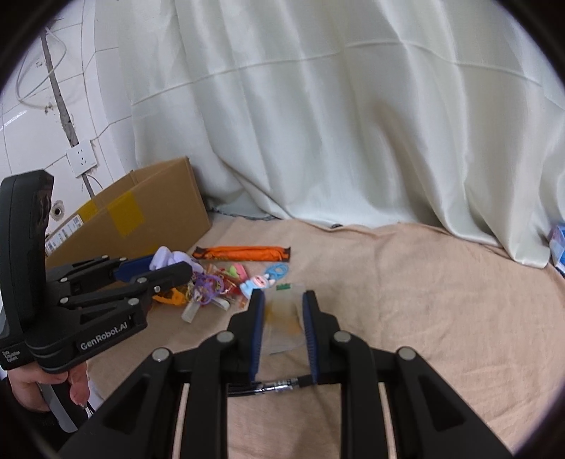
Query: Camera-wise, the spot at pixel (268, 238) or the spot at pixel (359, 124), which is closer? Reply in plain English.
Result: Of the spot at pixel (268, 238) and the spot at pixel (359, 124), nearest the camera position is the spot at pixel (359, 124).
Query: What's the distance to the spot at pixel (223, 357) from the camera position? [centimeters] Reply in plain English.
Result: In this image, the depth of the spot at pixel (223, 357) is roughly 7.0 cm.
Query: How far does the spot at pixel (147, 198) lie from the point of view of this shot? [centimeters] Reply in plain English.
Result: The distance between the lens and the spot at pixel (147, 198) is 28.9 cm.
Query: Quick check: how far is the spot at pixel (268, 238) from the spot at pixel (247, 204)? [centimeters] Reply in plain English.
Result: The estimated distance from the spot at pixel (247, 204) to the spot at pixel (268, 238) is 14.4 cm.
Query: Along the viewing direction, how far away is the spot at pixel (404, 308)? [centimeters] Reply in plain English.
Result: The spot at pixel (404, 308) sits 21.1 cm from the camera.
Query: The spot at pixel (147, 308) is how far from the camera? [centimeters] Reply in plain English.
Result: From the lens, the spot at pixel (147, 308) is about 11.1 cm away.
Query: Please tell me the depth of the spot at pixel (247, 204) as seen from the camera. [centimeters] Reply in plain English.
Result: From the viewpoint of this photo, the spot at pixel (247, 204) is 48.4 cm away.
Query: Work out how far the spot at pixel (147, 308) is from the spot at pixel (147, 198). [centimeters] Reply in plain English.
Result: As the crow flies, the spot at pixel (147, 308) to the spot at pixel (147, 198) is 24.5 cm.
